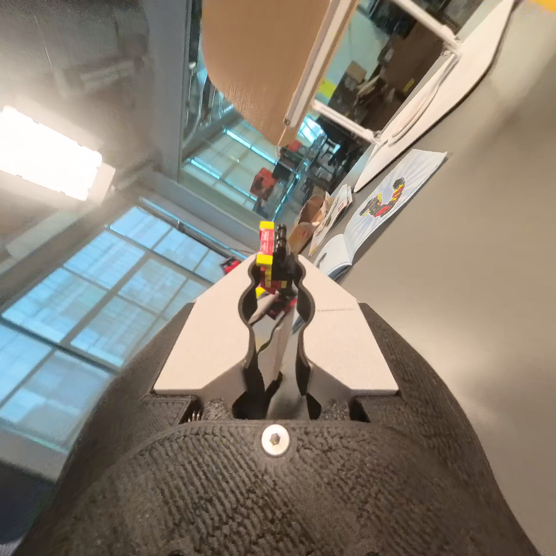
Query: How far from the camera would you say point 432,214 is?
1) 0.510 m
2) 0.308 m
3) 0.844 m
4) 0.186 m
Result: 4)
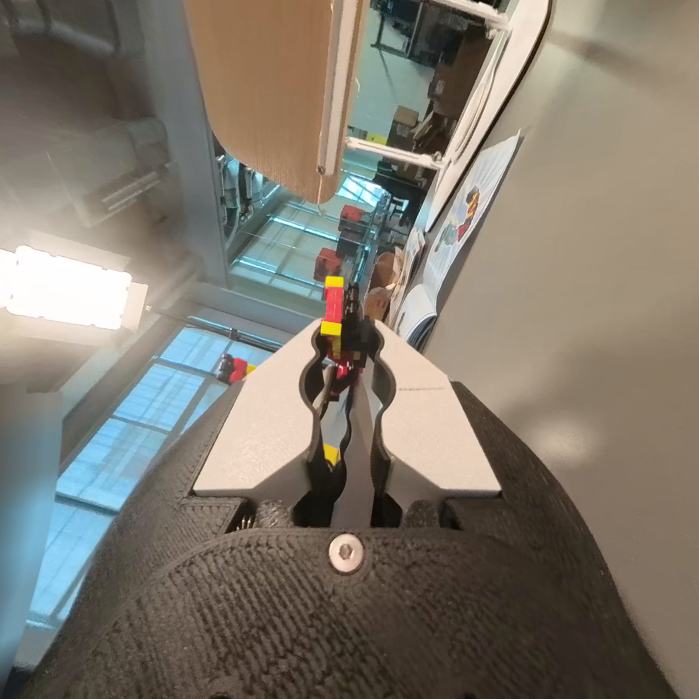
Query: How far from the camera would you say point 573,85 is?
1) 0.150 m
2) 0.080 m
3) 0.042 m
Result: 1)
